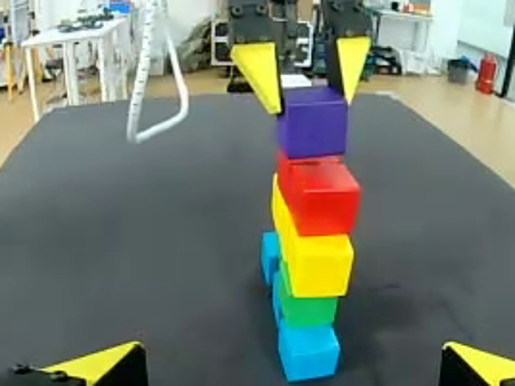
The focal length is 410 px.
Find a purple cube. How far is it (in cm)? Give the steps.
Pixel: (316, 110)
Edge pixels: (279, 122), (346, 122)
Apparent span = 346 - 279 = 67 px
Real span ≈ 3.3 cm
Depth = focal length · real span / apparent span = 410 · 3.3 / 67 = 20.2 cm
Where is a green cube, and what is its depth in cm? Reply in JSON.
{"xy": [302, 312], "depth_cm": 22.8}
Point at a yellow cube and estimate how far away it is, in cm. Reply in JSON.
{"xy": [319, 260], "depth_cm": 20.8}
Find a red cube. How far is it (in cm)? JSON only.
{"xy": [319, 191], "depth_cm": 20.6}
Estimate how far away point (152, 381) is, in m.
0.22
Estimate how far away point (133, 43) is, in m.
3.57
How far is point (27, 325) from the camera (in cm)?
24.0
